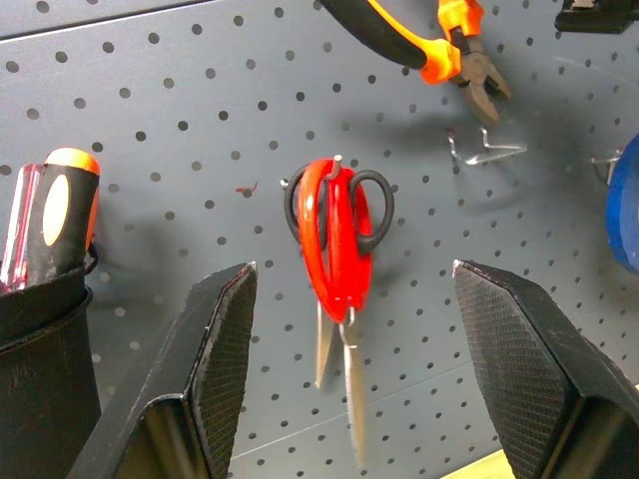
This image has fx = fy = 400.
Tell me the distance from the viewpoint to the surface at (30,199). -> 18.1 cm
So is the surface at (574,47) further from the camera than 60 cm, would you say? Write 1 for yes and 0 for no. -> 0
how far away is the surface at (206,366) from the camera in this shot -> 6.6 cm
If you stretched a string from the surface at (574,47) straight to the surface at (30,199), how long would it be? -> 35.8 cm
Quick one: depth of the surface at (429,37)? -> 25.4 cm
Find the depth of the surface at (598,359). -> 6.4 cm
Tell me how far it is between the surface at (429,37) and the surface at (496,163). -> 10.1 cm
